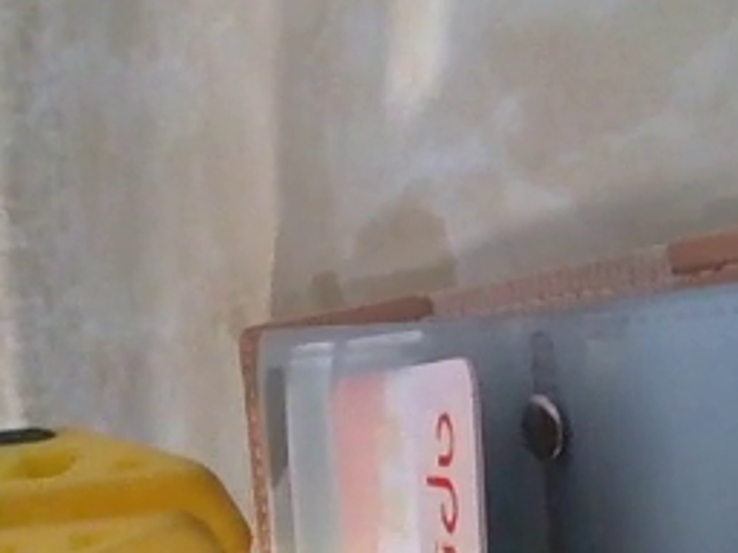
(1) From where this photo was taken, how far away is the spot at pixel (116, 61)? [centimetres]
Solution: ~24.7 centimetres
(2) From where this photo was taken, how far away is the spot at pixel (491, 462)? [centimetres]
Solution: ~10.6 centimetres
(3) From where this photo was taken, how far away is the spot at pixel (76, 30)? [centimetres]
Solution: ~27.1 centimetres
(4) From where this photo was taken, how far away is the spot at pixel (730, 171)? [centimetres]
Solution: ~9.4 centimetres
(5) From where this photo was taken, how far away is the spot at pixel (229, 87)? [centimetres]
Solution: ~19.3 centimetres
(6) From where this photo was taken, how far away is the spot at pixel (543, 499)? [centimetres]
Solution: ~10.7 centimetres
